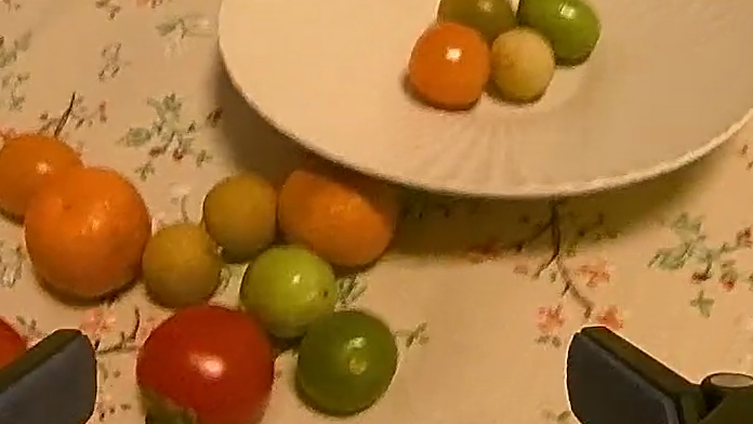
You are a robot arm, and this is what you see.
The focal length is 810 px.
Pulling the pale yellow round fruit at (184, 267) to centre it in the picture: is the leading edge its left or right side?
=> right
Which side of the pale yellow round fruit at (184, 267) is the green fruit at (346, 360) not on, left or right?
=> left
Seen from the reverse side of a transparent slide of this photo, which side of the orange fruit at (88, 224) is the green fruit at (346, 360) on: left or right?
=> left
